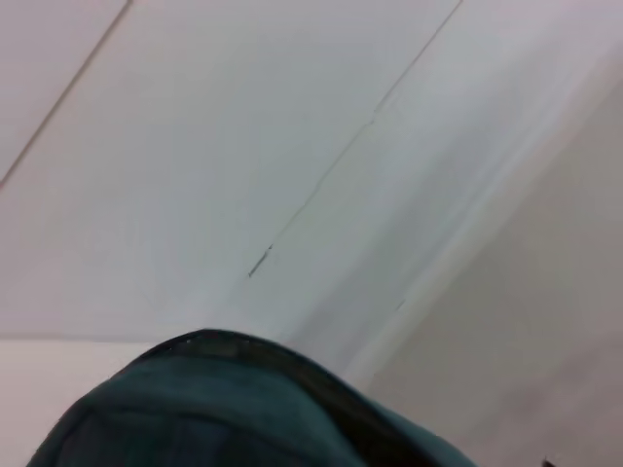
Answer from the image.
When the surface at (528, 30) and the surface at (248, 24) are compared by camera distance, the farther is the surface at (528, 30).
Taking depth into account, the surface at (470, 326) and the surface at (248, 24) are 1.257 meters apart.
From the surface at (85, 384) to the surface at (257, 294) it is 0.311 meters.
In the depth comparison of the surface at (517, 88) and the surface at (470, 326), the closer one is the surface at (517, 88).
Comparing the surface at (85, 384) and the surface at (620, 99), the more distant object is the surface at (620, 99).
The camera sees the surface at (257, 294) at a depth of 0.787 meters.
